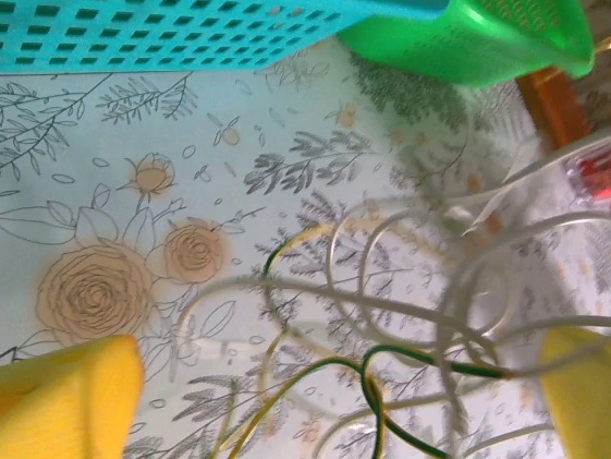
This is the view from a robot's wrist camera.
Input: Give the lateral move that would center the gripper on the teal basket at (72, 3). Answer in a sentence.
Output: The left/right displacement of the teal basket at (72, 3) relative to the tool tip is 76 millimeters to the left.
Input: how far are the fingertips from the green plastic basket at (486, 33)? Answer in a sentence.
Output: From the end effector fingertips to the green plastic basket at (486, 33) it is 216 millimeters.
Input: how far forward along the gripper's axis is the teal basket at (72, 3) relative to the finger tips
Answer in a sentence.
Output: The forward offset of the teal basket at (72, 3) from the gripper's fingertips along the tool axis is 62 millimeters.
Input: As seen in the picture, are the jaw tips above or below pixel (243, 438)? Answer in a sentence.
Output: The jaw tips appear above pixel (243, 438) in the picture.
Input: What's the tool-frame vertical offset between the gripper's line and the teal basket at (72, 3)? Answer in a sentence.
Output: In the wrist camera image, the vertical offset of the teal basket at (72, 3) from the gripper's pointing line is 69 millimeters up.
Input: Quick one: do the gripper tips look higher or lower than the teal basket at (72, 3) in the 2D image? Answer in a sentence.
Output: The gripper tips are lower in the 2D image.
